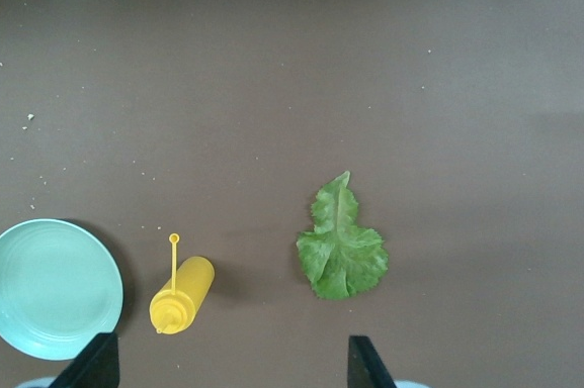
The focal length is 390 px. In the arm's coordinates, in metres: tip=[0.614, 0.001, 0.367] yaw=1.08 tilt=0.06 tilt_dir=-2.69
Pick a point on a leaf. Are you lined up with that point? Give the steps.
Leaf: pixel (344, 258)
Spot straight below the gripper: (264, 223)
Error right in the image ≈ 0.106 m
Error up in the image ≈ -0.046 m
Image right, in the arm's axes = (cos(yaw), sin(yaw)) = (cos(1.08), sin(1.08)) = (0.471, 0.882)
Image up, in the arm's axes = (-sin(yaw), cos(yaw)) = (-0.882, 0.471)
Move = error right · image right + error up · image up = 0.106 · (0.471, 0.882) + (-0.046) · (-0.882, 0.471) = (0.090, 0.072) m
New position = tip + move = (0.614, 0.001) + (0.090, 0.072) = (0.704, 0.073) m
Length of the move = √(0.090² + 0.072²) = 0.115 m
Lined up (within 0.02 m)? 0.115 ≥ 0.02, so no
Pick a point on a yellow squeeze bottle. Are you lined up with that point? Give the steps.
Yellow squeeze bottle: pixel (175, 305)
Spot straight below the gripper: (264, 223)
Error right in the image ≈ -0.084 m
Error up in the image ≈ -0.061 m
Image right, in the arm's axes = (cos(yaw), sin(yaw)) = (cos(1.08), sin(1.08)) = (0.471, 0.882)
Image up, in the arm's axes = (-sin(yaw), cos(yaw)) = (-0.882, 0.471)
Move = error right · image right + error up · image up = -0.084 · (0.471, 0.882) + (-0.061) · (-0.882, 0.471) = (0.014, -0.103) m
New position = tip + move = (0.614, 0.001) + (0.014, -0.103) = (0.628, -0.102) m
Length of the move = √(0.014² + (-0.103)²) = 0.104 m
Lined up (within 0.02 m)? 0.104 ≥ 0.02, so no
